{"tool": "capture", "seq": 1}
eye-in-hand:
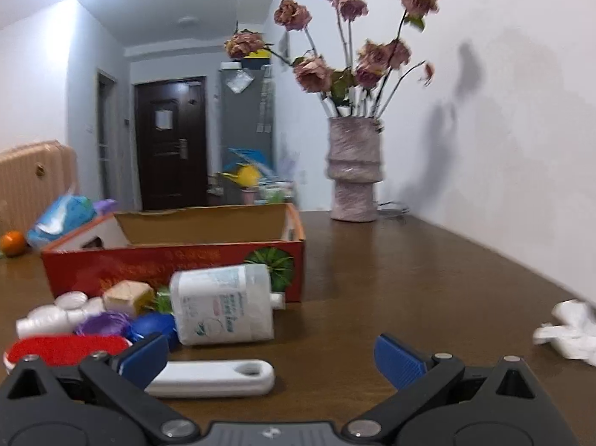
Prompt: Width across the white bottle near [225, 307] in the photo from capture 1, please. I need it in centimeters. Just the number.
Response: 8.3

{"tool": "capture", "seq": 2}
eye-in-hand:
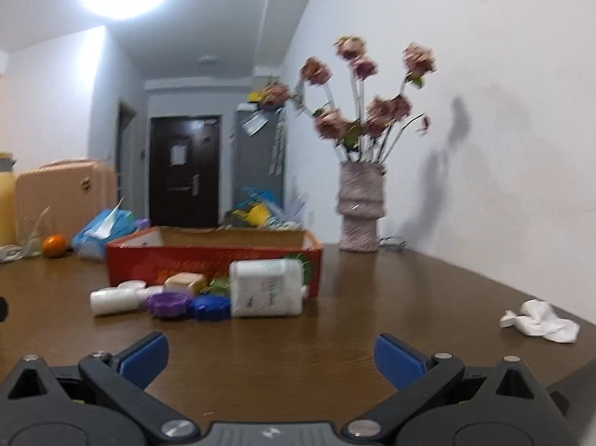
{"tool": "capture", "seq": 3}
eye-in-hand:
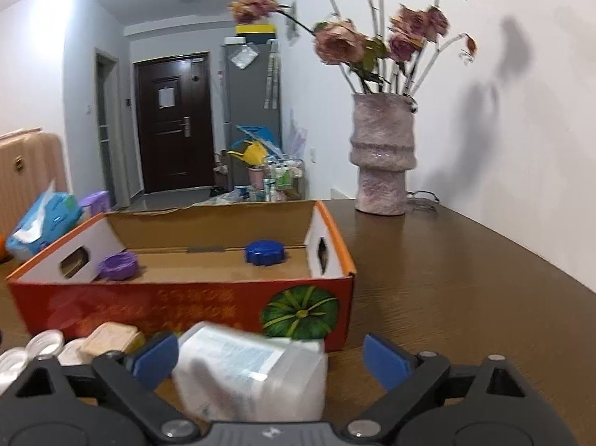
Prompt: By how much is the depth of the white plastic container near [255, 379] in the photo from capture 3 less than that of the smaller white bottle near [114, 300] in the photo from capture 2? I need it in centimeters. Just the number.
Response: 20.6

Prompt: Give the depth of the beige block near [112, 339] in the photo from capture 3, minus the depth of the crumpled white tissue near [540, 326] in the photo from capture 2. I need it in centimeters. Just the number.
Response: -8.0

